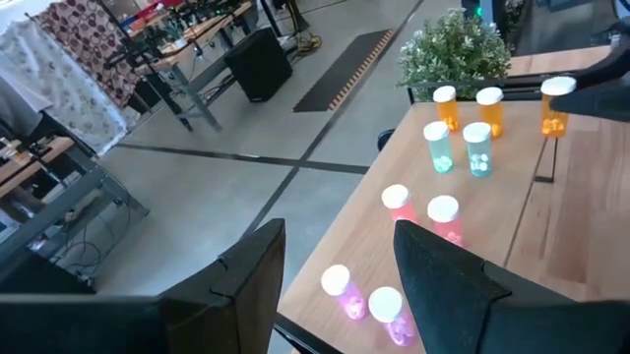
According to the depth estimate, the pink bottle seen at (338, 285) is 27 centimeters from the camera.
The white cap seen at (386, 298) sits 25 centimeters from the camera.
